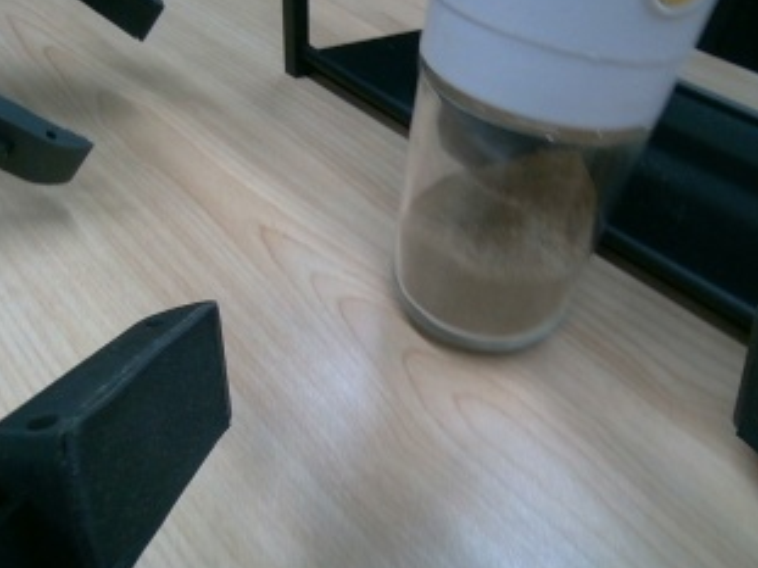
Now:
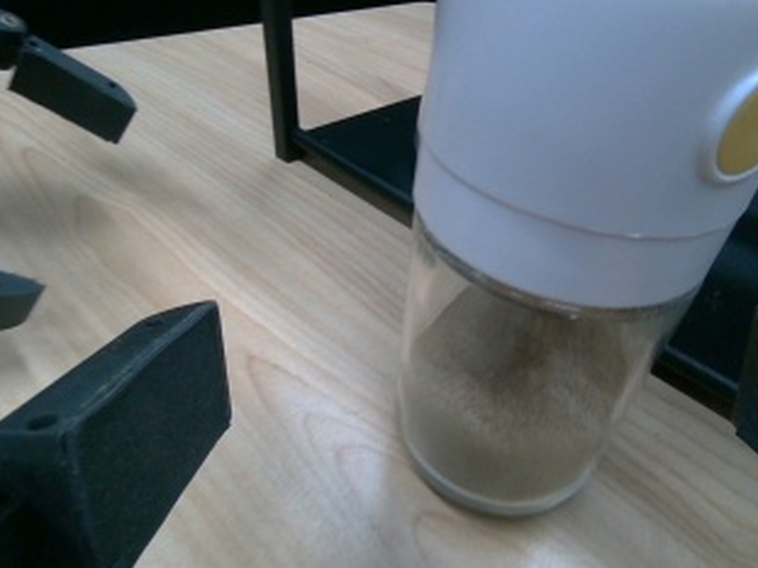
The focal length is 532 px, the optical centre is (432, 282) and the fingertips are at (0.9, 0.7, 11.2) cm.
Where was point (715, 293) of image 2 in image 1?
[681, 207]
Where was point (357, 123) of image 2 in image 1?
[362, 47]
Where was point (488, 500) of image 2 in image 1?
[468, 335]
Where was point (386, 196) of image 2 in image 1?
[387, 111]
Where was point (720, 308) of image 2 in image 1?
[684, 220]
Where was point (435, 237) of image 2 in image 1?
[438, 76]
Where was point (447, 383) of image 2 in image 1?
[439, 230]
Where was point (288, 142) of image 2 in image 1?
[298, 59]
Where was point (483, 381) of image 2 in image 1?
[469, 231]
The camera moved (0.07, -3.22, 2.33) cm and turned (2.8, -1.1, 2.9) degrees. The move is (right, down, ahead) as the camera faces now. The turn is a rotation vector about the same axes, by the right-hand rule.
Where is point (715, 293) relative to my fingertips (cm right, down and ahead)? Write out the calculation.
Match in image 1: (681, 207)
Lens distortion: small
Without the rotation = (681, 207) rotated by (-2.8, 1.1, -2.9) degrees = (688, 220)
Parallax in y = 220 - 293 = -73 px
Pixels from centre = 220 - 282 = -62 px
Depth = (focal length · move down - pixels from centre · move ahead) / parallax = (532 · (-3.22) - (-62) · 2.33) / (-73) = (-1713.04 - (-144.46)) / (-73) = -1568.58 / (-73) = 21.5 cm
Right of the camera = (x - centre x) · depth / focal length = (715 - 432) · 21.5 / 532 = 11.4 cm
Down from the camera = (y - centre y) · depth / focal length = (293 - 282) · 21.5 / 532 = 0.4 cm
Offset = (right, down, depth) - fingertips = (11.4, 0.4, 21.5) - (0.9, 0.7, 11.2) = (10.5, -0.3, 10.3) cm
Would closing now pinch that exact spot? no
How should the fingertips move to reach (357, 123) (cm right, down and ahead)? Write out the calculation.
Match in image 1: (362, 47)
Lens distortion: small
Without the rotation = (362, 47) rotated by (-2.8, 1.1, -2.9) degrees = (363, 81)
Parallax in y = 81 - 123 = -42 px
Pixels from centre = 81 - 282 = -201 px
Depth = (focal length · move down - pixels from centre · move ahead) / parallax = (532 · (-3.22) - (-201) · 2.33) / (-42) = (-1713.04 - (-468.33)) / (-42) = -1244.71 / (-42) = 29.6 cm
Right of the camera = (x - centre x) · depth / focal length = (357 - 432) · 29.6 / 532 = -4.2 cm
Down from the camera = (y - centre y) · depth / focal length = (123 - 282) · 29.6 / 532 = -8.8 cm
Offset = (right, down, depth) - fingertips = (-4.2, -8.8, 29.6) - (0.9, 0.7, 11.2) = (-5.1, -9.5, 18.4) cm
Would closing now pinch that exact spot? no
